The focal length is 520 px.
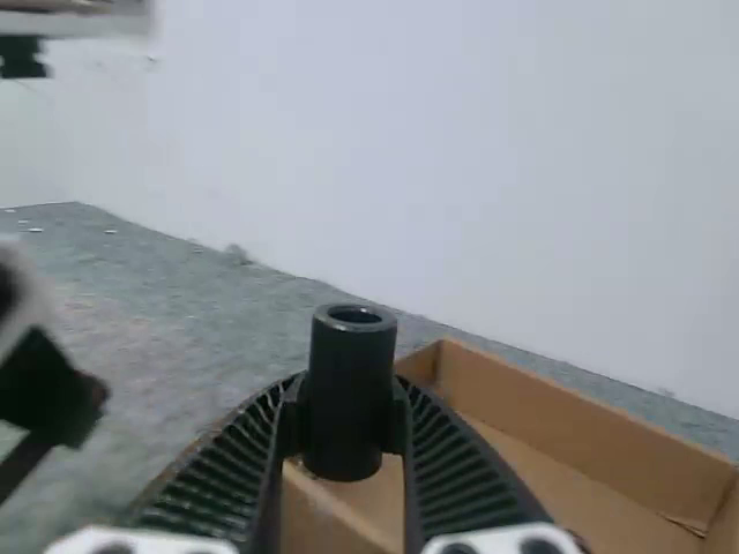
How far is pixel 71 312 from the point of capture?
373mm

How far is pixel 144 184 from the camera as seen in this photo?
22.93 inches

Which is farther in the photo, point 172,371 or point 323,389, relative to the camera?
point 172,371

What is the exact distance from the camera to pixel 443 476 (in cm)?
8.8

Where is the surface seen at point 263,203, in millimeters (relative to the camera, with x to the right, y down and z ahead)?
(-116, -74, 516)

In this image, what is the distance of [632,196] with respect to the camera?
1.214ft

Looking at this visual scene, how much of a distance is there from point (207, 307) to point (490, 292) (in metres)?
0.23

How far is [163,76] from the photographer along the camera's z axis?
53.6 centimetres

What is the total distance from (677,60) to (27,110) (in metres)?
0.70

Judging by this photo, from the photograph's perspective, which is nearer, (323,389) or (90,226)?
(323,389)

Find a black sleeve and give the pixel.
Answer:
[353, 346]

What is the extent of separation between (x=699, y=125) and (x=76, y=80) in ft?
2.04

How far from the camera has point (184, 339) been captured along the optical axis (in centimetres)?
35.8

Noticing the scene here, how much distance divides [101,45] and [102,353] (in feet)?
1.32

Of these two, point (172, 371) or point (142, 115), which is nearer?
point (172, 371)

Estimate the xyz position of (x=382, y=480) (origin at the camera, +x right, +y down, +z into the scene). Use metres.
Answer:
(0.001, 0.099, 0.254)

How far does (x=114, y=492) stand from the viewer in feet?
0.72

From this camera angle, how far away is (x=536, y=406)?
11.27 inches
